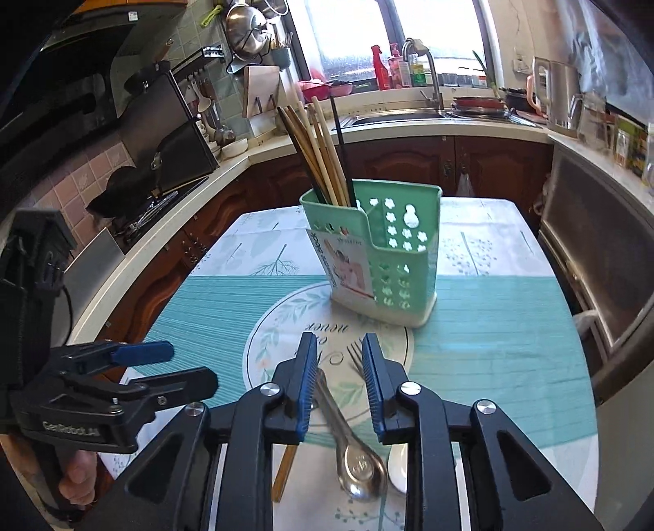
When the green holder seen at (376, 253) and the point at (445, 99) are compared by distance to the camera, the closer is the green holder seen at (376, 253).
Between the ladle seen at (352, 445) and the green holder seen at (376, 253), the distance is 0.169 meters.
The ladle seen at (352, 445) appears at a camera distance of 0.177 meters.
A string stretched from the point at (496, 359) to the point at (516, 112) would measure 1.228 meters.
